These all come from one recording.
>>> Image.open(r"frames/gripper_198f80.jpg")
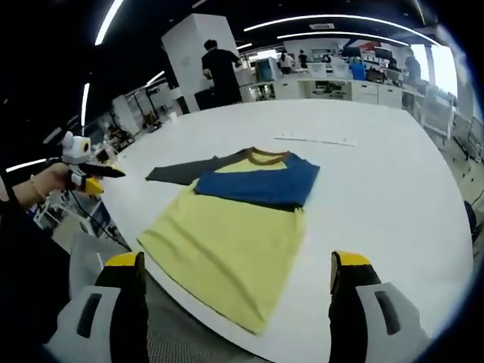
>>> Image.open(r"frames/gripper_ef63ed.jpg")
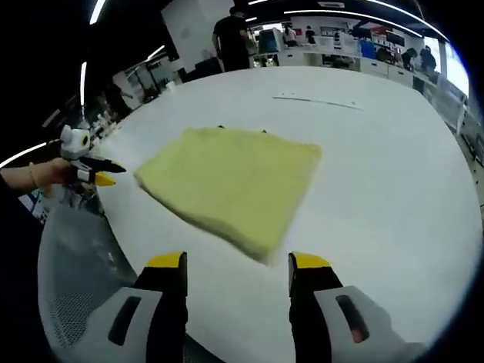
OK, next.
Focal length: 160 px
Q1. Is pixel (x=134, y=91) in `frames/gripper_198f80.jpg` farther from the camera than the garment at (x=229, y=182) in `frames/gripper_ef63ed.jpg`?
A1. Yes

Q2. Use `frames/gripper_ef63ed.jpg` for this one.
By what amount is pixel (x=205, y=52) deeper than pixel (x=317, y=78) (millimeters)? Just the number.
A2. 1611

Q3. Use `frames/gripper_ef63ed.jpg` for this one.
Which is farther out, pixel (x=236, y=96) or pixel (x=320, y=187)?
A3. pixel (x=236, y=96)

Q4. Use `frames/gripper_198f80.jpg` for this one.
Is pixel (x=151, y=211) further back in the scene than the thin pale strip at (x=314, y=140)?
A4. No

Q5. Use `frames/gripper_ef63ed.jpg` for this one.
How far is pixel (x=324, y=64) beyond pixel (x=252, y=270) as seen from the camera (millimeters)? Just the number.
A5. 2937

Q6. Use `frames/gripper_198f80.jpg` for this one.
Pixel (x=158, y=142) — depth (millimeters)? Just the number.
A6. 1046

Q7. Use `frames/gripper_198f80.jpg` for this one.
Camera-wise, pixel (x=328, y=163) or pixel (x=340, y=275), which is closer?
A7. pixel (x=340, y=275)

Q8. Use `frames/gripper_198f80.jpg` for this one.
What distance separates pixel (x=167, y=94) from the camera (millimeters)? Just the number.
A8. 4803

